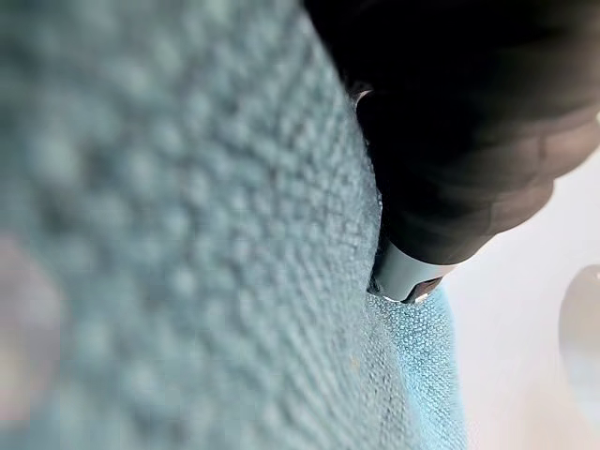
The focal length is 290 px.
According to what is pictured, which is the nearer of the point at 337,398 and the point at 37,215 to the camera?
the point at 37,215

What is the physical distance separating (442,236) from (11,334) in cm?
7.2

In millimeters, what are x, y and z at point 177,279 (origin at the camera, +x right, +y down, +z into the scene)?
(-16, 5, 35)

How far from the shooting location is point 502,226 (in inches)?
2.58

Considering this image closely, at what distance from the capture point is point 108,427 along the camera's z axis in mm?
29

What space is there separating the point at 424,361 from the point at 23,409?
0.341ft

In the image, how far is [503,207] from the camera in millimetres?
61

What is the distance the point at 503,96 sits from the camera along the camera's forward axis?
0.04m

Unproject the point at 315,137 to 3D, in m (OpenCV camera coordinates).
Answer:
(0.001, -0.018, 0.050)

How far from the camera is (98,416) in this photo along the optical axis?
29mm

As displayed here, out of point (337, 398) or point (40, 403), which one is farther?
point (337, 398)

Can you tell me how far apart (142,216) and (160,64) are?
0.059ft

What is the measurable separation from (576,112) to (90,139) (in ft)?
0.21

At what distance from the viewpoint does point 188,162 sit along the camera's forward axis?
3.7 cm

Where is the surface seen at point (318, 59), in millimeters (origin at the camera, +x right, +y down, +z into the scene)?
(2, -29, 46)

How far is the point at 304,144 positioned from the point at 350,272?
28 millimetres

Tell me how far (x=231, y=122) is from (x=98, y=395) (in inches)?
1.38

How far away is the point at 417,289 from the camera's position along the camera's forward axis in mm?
81

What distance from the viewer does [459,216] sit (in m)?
0.06

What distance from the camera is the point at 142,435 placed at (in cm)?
3.0
